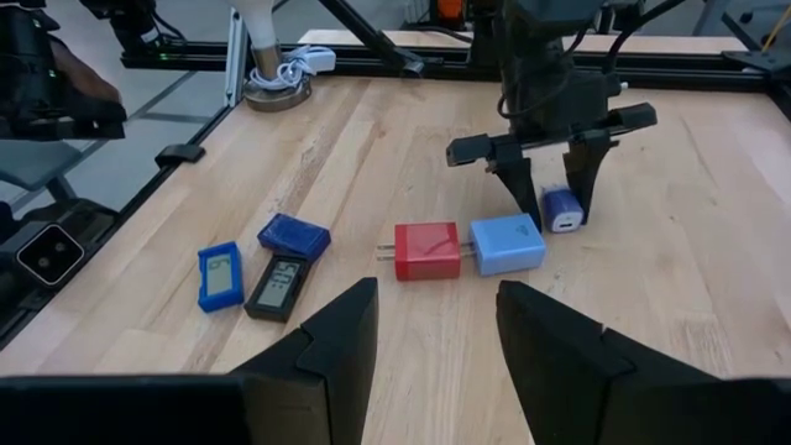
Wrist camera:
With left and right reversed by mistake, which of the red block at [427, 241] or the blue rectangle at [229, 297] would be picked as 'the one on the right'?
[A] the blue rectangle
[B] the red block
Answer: A
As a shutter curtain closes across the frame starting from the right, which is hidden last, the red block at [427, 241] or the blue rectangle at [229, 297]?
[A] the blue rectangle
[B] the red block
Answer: A
